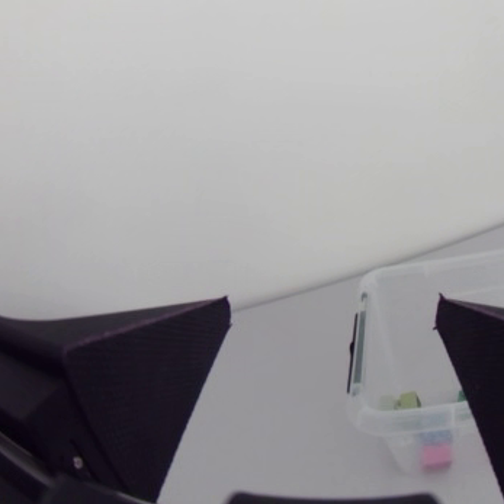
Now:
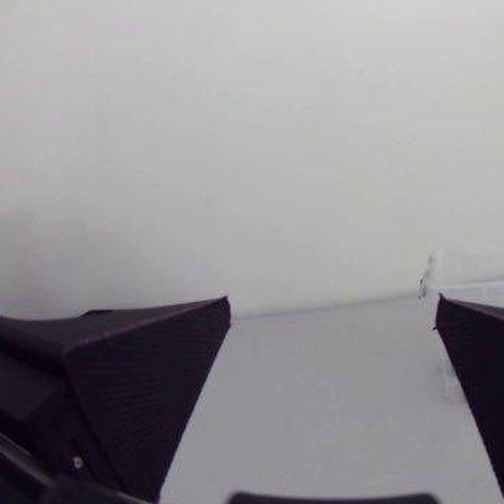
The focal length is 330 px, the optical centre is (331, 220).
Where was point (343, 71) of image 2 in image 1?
[225, 2]
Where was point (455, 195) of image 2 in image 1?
[390, 151]
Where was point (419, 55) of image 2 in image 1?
out of view
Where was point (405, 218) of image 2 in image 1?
[327, 188]
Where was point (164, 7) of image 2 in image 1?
out of view
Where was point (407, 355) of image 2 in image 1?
[347, 391]
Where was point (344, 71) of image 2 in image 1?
[227, 1]
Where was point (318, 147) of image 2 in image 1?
[199, 111]
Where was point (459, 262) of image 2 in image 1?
[406, 287]
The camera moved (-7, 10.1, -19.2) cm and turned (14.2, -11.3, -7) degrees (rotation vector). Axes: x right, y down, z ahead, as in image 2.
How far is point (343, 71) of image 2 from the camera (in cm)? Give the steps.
Same point in image 1: (225, 2)
Lens distortion: too large to triangulate
Depth ≈ 73.3 cm
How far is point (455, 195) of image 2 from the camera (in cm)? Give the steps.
Same point in image 1: (390, 151)
Lens distortion: too large to triangulate
Depth ≈ 77.1 cm
